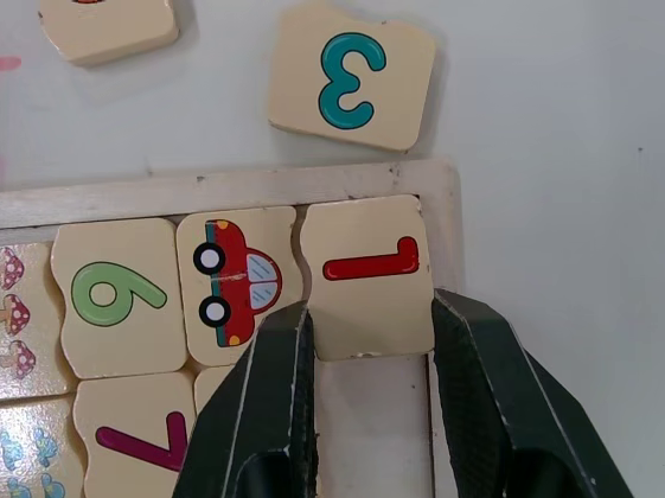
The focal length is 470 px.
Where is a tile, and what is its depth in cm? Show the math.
Pixel: (115, 267)
Opposite edges: (110, 222), (125, 375)
Size in pixels = √((125 − 110)² + (375 − 222)²) = 154 px
True size ≈ 3.5 cm
Depth = focal length × true size / size in pixels = 470 × 3.5 / 154 = 10.7 cm
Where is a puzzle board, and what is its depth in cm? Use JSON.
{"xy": [373, 485], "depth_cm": 11.4}
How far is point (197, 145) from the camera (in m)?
0.10
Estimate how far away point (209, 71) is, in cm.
10.3
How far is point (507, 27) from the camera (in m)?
0.10
